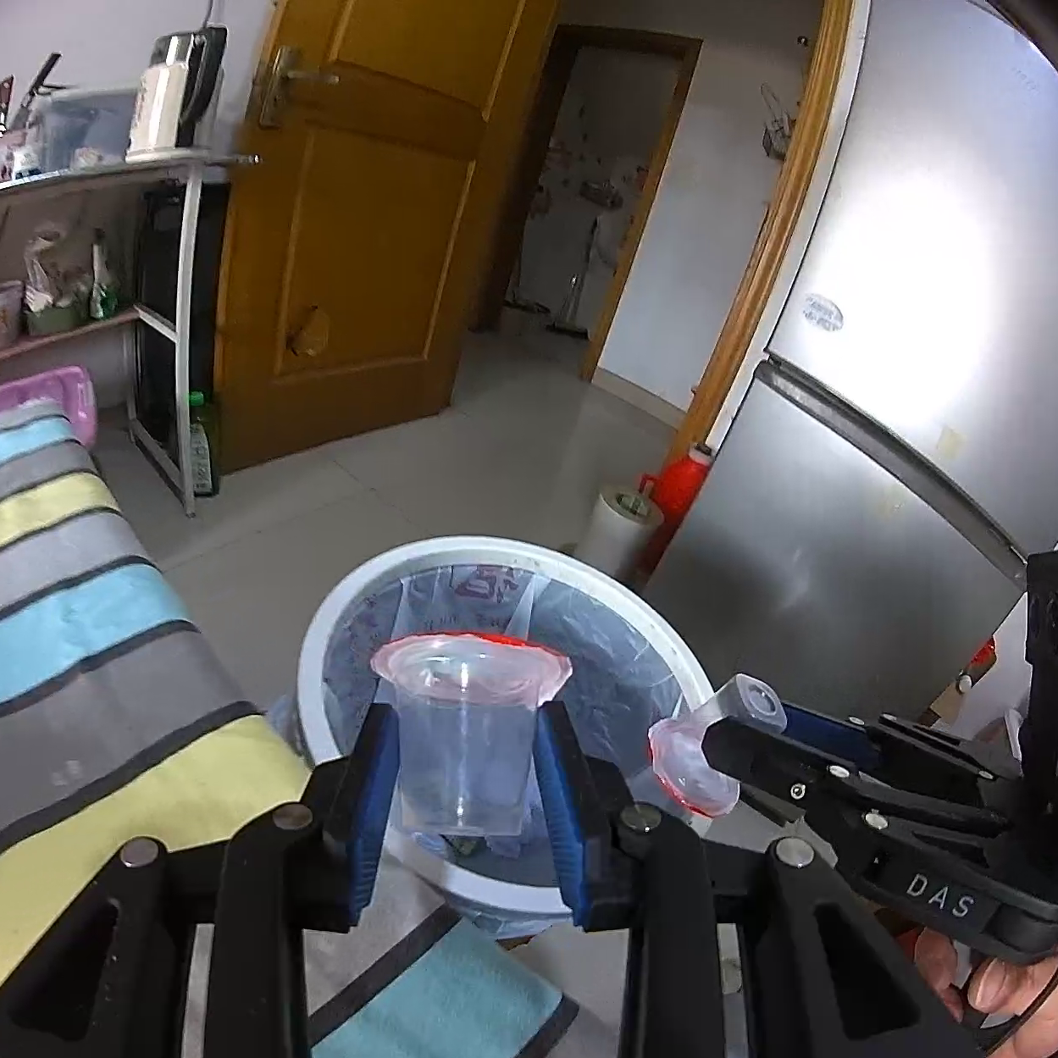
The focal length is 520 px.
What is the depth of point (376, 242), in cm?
103.1
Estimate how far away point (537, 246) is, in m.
2.692
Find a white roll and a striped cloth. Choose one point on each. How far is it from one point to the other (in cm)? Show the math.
White roll: pixel (623, 522), depth ≈ 90.1 cm
Striped cloth: pixel (16, 625), depth ≈ 16.4 cm
Offset across the image ≈ 49.8 cm
Depth offset = 90.1 - 16.4 = 73.7 cm
Straight-line distance = sqrt(offset across the image^2 + depth offset^2) = sqrt(49.8^2 + 73.7^2) = 88.9 cm
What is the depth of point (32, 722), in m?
0.140
